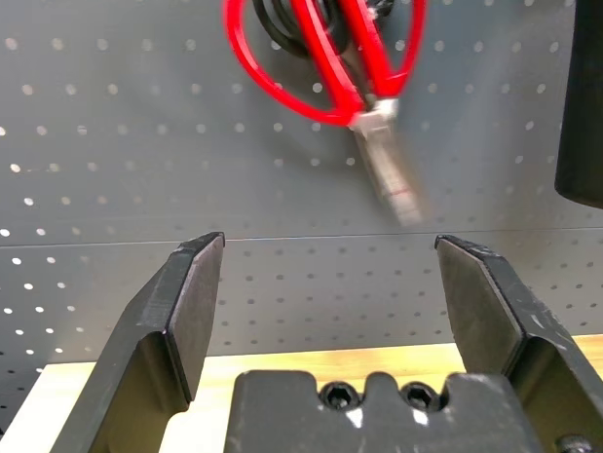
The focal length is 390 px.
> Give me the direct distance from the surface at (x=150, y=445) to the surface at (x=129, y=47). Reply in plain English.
My estimate is 20.5 centimeters.
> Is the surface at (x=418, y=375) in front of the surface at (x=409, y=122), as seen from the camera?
No
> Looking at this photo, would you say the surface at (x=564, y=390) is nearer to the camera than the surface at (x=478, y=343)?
Yes
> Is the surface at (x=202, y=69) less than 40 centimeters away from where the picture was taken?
Yes
